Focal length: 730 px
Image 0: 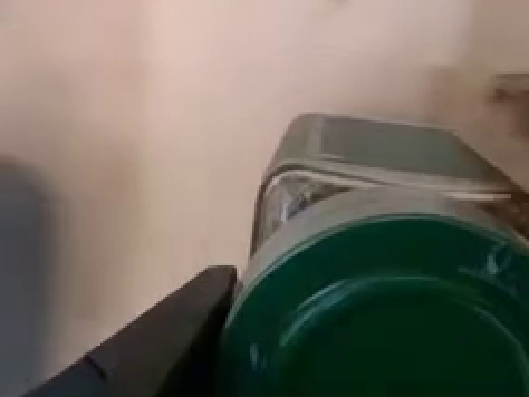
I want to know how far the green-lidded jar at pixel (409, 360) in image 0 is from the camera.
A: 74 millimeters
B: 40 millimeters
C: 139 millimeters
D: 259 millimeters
A
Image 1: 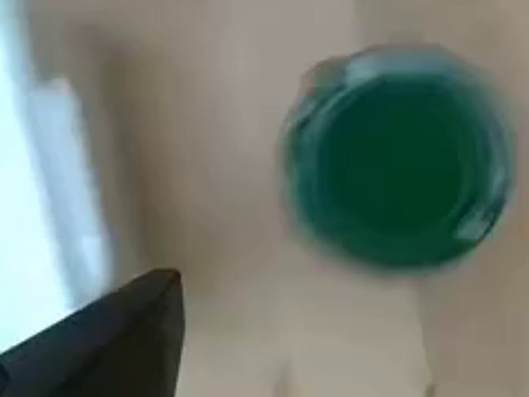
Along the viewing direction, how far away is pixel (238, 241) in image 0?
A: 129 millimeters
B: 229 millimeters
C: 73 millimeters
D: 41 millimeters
B
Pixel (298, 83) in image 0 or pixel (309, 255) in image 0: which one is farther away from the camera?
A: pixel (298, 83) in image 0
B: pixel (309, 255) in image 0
A
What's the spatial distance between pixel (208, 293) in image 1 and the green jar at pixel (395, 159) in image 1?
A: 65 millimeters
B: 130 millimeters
B
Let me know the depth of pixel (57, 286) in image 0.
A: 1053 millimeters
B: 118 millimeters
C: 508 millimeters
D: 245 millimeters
D
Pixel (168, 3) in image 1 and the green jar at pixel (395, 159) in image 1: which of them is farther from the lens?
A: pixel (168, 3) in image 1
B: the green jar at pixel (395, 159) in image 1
A
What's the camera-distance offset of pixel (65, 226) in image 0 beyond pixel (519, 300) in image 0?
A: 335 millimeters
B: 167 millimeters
B
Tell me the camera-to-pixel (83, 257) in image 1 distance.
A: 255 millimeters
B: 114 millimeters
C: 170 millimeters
A
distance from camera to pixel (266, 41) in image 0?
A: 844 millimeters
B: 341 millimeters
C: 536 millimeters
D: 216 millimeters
D
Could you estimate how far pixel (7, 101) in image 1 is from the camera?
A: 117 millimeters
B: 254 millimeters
B
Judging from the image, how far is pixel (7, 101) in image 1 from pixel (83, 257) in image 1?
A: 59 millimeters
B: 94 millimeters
A
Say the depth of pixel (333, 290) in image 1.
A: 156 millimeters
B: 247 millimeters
B
